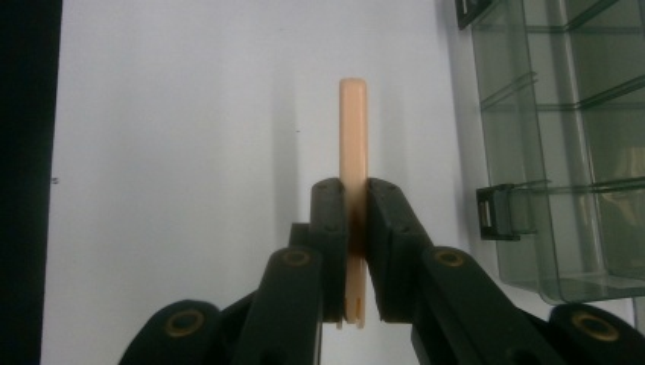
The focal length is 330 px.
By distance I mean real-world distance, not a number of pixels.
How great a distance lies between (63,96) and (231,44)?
0.280 ft

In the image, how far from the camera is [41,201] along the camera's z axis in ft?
0.504

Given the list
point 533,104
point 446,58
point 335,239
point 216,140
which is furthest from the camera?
point 446,58

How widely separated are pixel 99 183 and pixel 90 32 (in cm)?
7.6

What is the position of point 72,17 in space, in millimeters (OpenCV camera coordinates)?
(-125, -82, 164)

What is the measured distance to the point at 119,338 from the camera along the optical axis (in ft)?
0.496

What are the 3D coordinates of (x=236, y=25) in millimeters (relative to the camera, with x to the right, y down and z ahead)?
(-45, -83, 174)

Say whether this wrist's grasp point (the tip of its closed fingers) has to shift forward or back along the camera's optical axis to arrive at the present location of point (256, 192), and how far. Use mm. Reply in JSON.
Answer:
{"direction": "forward", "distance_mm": 53}

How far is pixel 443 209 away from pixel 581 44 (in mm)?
126

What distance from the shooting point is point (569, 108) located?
7.48 inches

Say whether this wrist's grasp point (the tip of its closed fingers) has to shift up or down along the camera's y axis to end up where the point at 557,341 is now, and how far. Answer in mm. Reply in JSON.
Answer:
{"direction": "down", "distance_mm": 19}

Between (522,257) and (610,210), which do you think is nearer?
(522,257)

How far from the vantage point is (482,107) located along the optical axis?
182 mm

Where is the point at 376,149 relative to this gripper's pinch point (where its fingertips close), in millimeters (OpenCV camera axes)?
(20, -24, 63)

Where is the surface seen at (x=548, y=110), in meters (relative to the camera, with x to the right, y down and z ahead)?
(0.130, -0.042, 0.189)

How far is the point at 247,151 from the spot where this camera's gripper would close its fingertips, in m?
0.075

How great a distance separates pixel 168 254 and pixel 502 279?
0.551ft

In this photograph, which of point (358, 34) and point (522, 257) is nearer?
point (522, 257)

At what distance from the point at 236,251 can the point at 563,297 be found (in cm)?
14.6

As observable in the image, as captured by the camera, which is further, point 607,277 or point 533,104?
point 607,277

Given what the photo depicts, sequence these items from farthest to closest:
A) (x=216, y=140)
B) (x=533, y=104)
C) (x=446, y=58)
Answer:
(x=446, y=58)
(x=216, y=140)
(x=533, y=104)

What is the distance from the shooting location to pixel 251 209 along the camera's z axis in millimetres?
164

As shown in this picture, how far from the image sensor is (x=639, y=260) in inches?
6.36

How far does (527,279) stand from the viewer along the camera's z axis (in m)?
0.149

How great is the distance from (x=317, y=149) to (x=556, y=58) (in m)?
0.153

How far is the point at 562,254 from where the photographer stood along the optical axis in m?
0.180

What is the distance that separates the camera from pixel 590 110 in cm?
18.4
